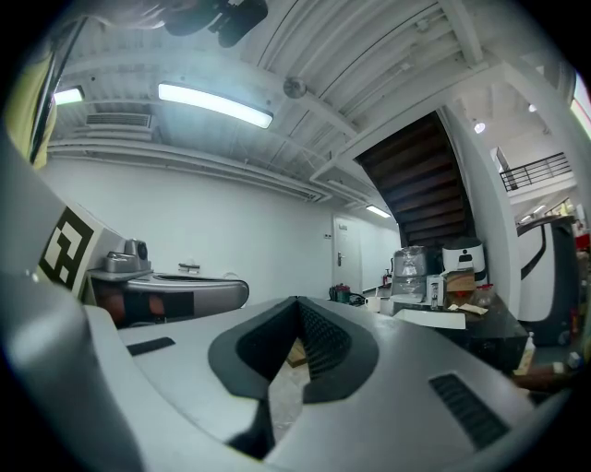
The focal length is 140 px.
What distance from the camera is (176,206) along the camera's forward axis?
173.4cm

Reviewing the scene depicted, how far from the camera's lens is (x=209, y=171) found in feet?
6.496

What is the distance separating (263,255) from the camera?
234.5 centimetres

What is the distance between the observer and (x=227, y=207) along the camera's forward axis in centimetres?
216.5

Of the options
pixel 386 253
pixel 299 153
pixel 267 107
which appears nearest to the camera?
pixel 267 107

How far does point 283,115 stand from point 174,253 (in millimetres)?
2402

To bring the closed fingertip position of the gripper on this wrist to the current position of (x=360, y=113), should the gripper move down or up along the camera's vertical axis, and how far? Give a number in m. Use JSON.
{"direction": "up", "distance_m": 1.550}

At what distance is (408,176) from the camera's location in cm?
171.3

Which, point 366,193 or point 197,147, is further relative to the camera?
point 366,193

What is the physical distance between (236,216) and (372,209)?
3.342 m

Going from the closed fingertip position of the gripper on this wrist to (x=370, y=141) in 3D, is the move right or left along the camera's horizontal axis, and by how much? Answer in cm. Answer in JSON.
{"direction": "right", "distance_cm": 93.9}

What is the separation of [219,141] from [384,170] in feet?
8.471

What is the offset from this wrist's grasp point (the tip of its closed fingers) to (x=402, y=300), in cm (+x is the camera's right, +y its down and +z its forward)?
(125.2, 78.9, 123.5)

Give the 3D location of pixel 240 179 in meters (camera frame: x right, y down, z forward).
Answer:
(-0.993, -0.893, 2.220)

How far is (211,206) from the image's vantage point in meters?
2.023

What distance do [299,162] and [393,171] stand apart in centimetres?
159.0

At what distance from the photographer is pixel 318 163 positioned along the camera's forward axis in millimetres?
2365

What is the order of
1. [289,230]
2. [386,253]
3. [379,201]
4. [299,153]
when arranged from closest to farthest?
[299,153], [289,230], [379,201], [386,253]

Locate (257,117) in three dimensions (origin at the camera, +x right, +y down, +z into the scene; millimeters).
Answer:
(-423, -1172, 1172)

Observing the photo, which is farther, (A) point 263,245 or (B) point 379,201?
(B) point 379,201

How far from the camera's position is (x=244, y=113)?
1.114 metres

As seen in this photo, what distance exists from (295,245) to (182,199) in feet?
6.985

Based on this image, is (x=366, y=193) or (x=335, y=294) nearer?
(x=335, y=294)

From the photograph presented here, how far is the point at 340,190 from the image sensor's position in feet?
8.942

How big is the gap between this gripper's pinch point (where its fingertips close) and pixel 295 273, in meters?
2.605

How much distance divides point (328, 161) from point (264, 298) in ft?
7.904

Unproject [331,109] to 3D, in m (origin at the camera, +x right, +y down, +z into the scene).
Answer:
(0.375, -1.401, 1.276)
